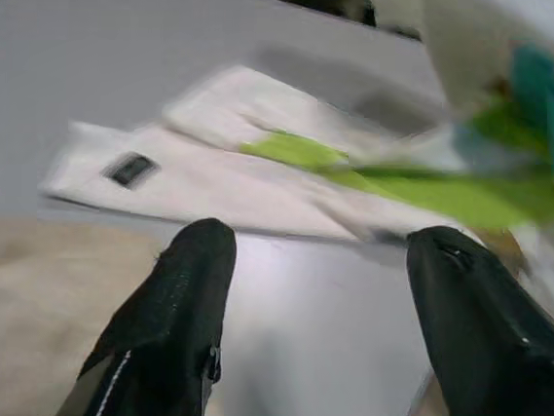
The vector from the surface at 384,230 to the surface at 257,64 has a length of 24.2 cm.
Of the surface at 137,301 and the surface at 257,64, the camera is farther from the surface at 257,64.
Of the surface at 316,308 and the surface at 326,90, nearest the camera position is the surface at 316,308.
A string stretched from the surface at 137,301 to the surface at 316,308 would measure 12.7 cm.
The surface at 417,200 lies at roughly 24.3 cm from the camera.
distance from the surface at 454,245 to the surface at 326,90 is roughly 31.3 cm
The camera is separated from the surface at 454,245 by 7.9 cm.
